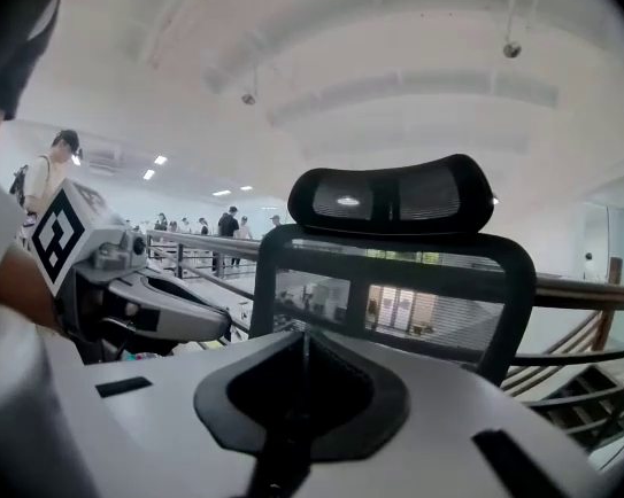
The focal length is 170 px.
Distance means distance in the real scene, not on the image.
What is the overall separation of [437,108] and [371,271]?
3.704m

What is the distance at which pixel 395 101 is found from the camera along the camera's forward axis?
2.270m

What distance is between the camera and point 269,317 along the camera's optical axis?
372 mm

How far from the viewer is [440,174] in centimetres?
24.3

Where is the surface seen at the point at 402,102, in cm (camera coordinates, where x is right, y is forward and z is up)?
(156.7, 225.6, 252.7)

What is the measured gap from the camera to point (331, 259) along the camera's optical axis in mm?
346

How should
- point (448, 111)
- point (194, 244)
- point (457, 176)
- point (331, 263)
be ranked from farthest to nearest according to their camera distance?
point (448, 111) > point (194, 244) > point (331, 263) > point (457, 176)

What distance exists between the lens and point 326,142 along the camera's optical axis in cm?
364.0

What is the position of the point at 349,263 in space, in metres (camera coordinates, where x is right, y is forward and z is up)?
(0.073, 0.327, -0.028)

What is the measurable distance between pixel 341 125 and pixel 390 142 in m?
1.143

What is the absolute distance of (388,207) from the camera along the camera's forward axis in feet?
0.989

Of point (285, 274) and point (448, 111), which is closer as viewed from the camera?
point (285, 274)

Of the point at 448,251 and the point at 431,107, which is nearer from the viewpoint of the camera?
the point at 448,251

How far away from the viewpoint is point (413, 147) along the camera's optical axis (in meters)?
3.215

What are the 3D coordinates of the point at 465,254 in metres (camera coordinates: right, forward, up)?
(0.242, 0.221, -0.008)

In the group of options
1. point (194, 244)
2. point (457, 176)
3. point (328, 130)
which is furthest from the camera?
point (328, 130)

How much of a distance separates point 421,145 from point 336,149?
6.393 feet

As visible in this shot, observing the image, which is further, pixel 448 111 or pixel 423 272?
pixel 448 111

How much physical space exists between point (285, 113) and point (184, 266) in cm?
334.0

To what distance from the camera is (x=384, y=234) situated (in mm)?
292

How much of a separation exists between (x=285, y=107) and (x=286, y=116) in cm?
23.2

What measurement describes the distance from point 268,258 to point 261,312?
12.6cm

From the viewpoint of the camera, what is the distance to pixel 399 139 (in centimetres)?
312.7
